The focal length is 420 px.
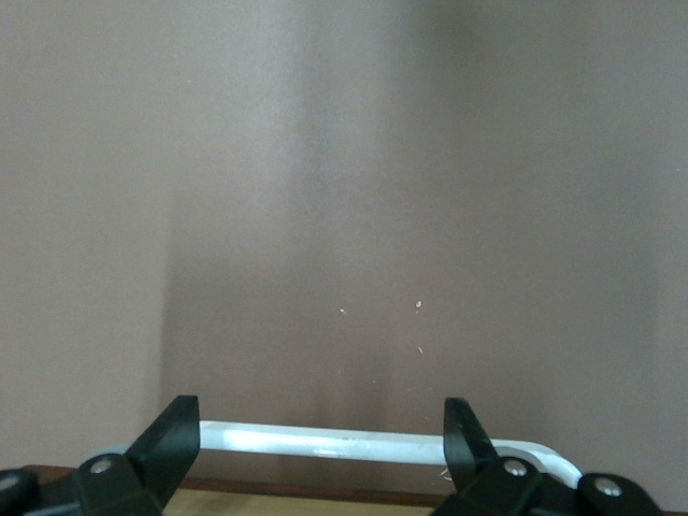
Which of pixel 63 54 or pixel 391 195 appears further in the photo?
pixel 63 54

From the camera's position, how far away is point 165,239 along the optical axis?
12.41 inches

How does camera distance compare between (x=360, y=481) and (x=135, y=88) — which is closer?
(x=360, y=481)

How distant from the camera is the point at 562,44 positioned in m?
0.30

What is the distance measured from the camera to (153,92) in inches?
12.62

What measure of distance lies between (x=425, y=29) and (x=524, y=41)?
0.07 m

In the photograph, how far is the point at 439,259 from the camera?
302 mm

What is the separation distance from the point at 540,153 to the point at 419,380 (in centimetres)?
18.6

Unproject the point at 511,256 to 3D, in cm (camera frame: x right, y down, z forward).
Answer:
(11.8, -0.4, 29.9)

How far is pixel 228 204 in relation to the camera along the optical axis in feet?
1.03

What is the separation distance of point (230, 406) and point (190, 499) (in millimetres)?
79

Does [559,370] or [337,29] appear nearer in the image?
[559,370]

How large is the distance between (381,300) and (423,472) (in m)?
0.13

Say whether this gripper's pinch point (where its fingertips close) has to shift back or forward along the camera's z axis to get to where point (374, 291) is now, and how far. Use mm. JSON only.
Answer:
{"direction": "forward", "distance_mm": 140}

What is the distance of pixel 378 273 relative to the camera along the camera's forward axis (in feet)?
1.00

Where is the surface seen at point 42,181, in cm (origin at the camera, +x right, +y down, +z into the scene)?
(-23.9, -6.4, 32.3)

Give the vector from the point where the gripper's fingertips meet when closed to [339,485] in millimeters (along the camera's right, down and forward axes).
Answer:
(4, 99, 135)

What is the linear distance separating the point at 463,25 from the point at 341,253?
0.631 ft

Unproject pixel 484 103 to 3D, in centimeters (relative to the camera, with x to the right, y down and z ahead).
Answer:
(10.0, -11.7, 30.4)

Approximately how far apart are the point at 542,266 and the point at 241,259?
0.719 ft

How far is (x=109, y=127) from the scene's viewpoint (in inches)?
12.67

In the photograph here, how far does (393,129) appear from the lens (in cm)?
30.7

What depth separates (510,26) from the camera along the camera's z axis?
1.001ft

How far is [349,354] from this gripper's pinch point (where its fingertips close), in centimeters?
13.9

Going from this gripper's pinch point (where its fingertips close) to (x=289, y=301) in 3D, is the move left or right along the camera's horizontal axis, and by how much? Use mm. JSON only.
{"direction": "left", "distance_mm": 32}
